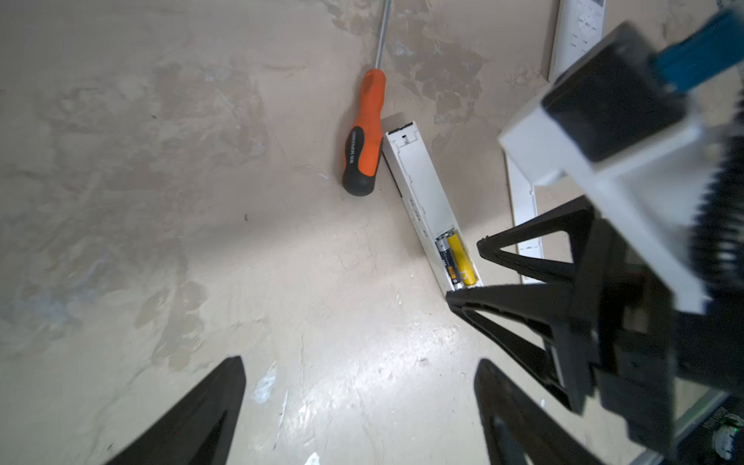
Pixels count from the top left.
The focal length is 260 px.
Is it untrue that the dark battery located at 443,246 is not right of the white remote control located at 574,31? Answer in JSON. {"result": "no"}
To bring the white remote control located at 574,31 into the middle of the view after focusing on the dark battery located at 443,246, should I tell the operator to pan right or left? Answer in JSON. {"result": "right"}
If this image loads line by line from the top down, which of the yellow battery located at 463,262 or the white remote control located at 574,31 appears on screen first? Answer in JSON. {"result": "the white remote control"}
